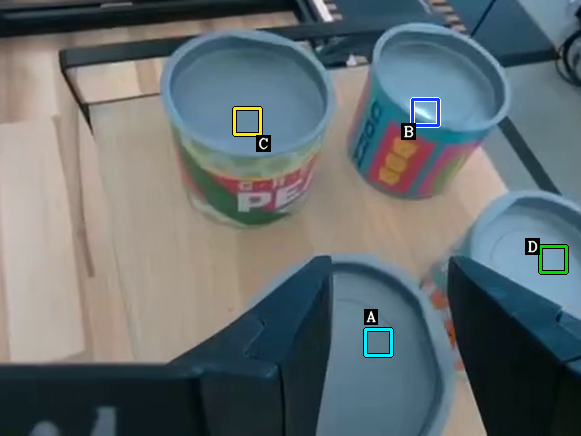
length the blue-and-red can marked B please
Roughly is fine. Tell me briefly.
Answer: Somewhere around 84 mm.
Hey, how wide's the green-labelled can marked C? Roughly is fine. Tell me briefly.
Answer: I'd put it at 61 mm.
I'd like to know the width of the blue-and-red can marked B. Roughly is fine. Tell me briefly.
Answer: Around 58 mm across.
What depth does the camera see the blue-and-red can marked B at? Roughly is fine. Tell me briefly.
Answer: Estimated at 183 mm.
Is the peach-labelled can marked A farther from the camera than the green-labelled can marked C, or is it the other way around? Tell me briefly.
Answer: The green-labelled can is deeper.
